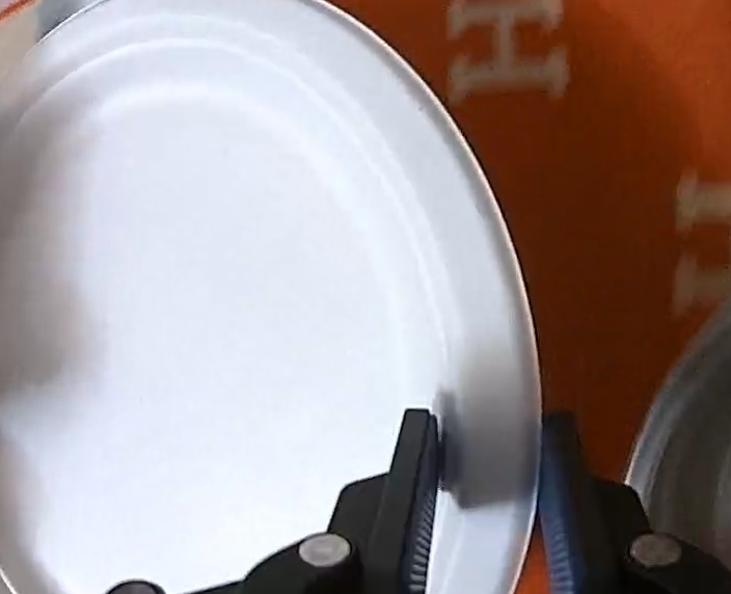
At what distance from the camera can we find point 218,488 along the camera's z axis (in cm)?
16.0

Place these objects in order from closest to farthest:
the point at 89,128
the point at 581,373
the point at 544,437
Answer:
the point at 544,437, the point at 89,128, the point at 581,373

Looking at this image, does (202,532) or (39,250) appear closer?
(202,532)

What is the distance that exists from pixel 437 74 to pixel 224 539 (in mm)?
182

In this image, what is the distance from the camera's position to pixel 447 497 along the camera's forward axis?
124mm

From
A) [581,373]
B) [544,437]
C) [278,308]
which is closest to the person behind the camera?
[544,437]

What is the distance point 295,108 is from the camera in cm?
14.6

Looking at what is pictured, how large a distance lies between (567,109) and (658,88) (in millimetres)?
34

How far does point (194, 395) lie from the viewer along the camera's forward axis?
0.16 m

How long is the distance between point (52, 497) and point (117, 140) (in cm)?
11.7

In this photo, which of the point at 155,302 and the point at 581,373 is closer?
the point at 155,302

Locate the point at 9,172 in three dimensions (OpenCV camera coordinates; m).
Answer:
(-0.124, -0.040, 0.191)

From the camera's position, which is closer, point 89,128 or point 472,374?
point 472,374

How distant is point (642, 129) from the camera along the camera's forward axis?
0.20 meters

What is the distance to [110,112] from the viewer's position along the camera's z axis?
0.575ft

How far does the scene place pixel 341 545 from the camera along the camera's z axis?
81 mm

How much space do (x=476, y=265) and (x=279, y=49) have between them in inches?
2.77

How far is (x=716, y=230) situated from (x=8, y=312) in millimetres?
242

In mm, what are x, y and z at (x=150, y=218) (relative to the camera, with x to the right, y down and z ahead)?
(-61, -21, 170)

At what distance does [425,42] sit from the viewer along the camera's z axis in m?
0.24

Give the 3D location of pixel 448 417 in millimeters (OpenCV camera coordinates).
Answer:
(16, 24, 123)

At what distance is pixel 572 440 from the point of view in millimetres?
104

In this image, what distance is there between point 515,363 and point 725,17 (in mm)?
165
